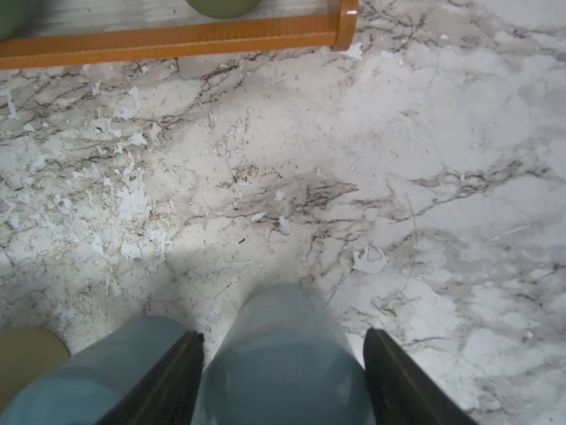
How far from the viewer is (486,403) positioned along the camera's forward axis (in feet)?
0.575

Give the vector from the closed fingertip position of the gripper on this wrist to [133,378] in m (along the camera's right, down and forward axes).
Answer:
(-0.069, 0.023, 0.016)

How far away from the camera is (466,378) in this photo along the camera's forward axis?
0.578ft

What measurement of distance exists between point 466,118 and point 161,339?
0.262 metres

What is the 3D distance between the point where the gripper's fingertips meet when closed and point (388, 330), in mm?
120

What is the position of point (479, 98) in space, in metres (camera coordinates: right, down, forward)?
(0.151, -0.082, 0.187)

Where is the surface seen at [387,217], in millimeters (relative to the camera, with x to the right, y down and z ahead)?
(79, 3, 183)

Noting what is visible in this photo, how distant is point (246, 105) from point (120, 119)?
103 mm

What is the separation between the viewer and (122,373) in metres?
0.111

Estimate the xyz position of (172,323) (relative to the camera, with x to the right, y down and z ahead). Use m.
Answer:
(-0.079, 0.074, 0.169)

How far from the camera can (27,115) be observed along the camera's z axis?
188mm

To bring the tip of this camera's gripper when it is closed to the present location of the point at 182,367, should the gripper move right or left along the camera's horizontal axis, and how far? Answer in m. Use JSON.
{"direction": "left", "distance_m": 0.033}

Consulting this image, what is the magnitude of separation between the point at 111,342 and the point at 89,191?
0.376 ft

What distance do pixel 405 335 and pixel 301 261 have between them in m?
0.091

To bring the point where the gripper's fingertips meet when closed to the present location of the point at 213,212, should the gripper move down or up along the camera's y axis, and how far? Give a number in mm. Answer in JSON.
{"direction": "up", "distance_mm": 50}

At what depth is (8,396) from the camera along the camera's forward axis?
138 mm

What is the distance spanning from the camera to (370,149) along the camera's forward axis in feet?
0.608

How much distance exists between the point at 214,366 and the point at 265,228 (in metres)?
0.102

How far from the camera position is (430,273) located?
180mm

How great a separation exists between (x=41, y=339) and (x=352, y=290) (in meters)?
0.232

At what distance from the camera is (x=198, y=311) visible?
0.180 meters

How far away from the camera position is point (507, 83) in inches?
7.38
